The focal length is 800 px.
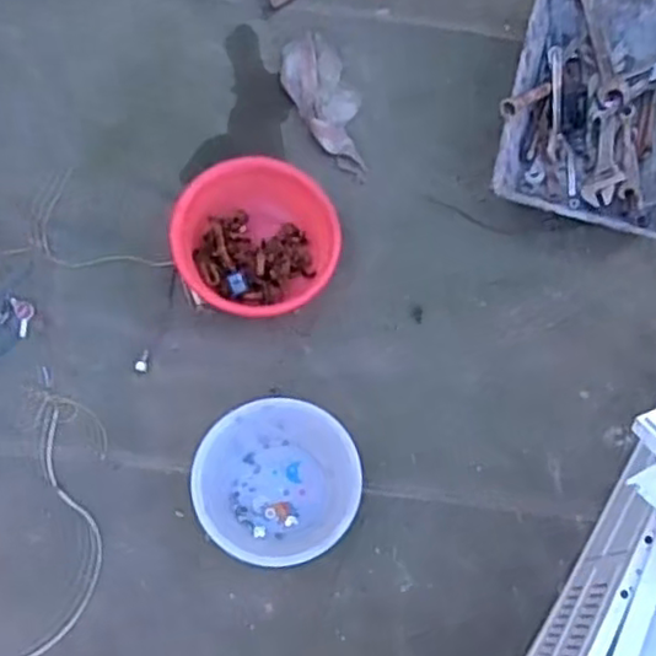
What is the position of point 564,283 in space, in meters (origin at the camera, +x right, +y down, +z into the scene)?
(0.408, -0.073, 1.388)

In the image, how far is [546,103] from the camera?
141.8 cm

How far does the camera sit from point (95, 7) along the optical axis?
1448 millimetres

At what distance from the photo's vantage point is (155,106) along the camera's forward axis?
1408 mm

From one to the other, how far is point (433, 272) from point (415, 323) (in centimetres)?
10.3

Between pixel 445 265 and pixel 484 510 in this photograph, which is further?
pixel 445 265

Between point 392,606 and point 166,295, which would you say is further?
point 166,295

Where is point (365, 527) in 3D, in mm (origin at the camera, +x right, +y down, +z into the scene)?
(59, 314, 1222)

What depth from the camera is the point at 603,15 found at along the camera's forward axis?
144.9 cm

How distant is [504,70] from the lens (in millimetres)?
1521

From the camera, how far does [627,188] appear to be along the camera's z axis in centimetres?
136.8

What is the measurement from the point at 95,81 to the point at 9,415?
1.844 ft

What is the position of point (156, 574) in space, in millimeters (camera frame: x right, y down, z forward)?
(-263, 379, 1202)

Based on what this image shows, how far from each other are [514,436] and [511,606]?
0.264m

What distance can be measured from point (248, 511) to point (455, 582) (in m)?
0.340

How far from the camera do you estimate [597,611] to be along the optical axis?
1011mm

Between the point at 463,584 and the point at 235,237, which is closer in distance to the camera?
the point at 463,584

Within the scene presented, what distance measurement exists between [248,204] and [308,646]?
71.8 centimetres

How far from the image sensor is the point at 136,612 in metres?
1.185

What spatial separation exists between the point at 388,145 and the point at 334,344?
1.170ft

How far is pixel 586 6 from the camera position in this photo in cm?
142.8
